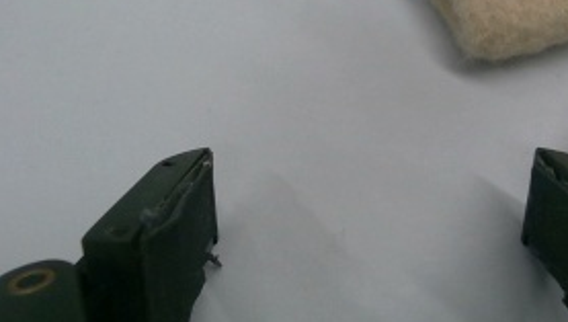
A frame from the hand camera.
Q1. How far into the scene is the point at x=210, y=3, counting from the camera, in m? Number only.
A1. 0.146

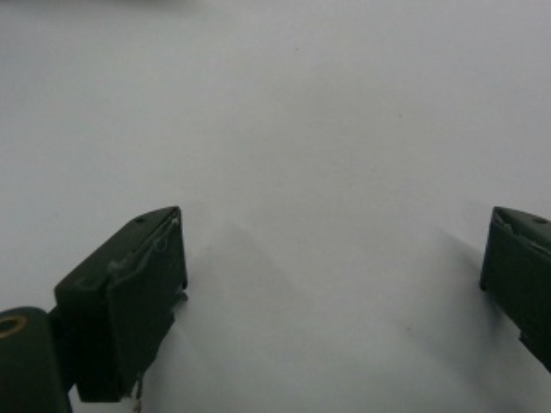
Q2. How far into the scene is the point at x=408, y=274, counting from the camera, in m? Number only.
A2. 0.109

